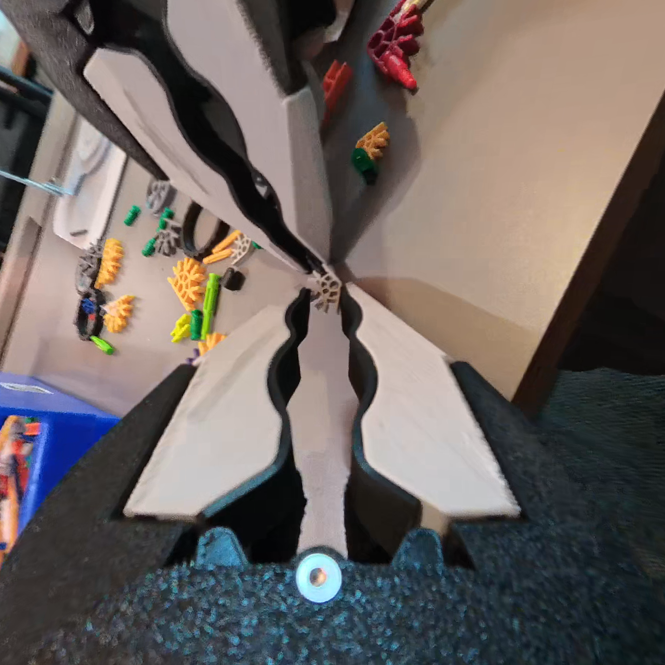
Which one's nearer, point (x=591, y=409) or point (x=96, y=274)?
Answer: point (x=96, y=274)
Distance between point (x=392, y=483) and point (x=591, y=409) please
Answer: approx. 83cm
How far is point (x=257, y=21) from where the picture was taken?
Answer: approx. 10cm
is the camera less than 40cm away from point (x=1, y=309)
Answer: no
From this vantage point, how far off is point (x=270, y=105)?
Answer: approx. 12cm
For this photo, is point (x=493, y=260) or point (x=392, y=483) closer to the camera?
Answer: point (x=392, y=483)
